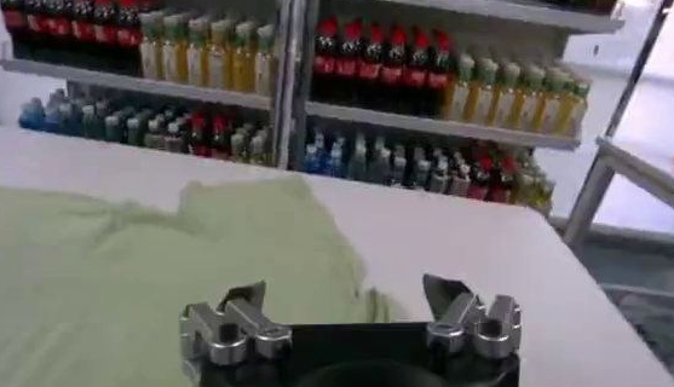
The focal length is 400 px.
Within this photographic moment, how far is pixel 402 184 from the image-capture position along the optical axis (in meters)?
1.38

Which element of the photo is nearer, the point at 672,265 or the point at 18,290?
the point at 18,290

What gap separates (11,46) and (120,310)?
1.43 metres

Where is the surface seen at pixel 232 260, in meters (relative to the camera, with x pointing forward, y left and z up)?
(0.401, 0.104, -0.067)

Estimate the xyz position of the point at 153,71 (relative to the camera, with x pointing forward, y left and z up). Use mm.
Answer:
(1284, 587, 386)

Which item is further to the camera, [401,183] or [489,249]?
[401,183]

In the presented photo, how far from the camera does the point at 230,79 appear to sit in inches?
50.91

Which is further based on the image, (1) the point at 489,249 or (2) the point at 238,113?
(2) the point at 238,113

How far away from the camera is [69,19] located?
123.9 cm

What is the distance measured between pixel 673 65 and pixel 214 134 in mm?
1941

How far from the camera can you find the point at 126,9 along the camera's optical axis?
4.038 ft

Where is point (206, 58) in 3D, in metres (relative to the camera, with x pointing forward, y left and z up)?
(1.265, 0.409, 0.421)

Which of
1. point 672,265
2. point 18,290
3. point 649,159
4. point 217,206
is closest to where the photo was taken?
point 18,290

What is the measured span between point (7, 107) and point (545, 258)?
2.48 metres

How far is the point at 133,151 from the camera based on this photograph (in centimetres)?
60.3

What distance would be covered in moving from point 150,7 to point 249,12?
13.10 inches

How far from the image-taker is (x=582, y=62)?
154.6 centimetres

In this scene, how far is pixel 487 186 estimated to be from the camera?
134.4 centimetres

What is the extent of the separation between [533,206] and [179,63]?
4.111 ft

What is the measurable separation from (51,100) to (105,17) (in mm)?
432

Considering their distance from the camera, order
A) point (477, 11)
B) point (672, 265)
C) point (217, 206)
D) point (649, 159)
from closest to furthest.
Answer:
point (217, 206)
point (649, 159)
point (477, 11)
point (672, 265)

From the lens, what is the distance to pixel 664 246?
214.5 cm

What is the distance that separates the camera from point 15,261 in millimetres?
355
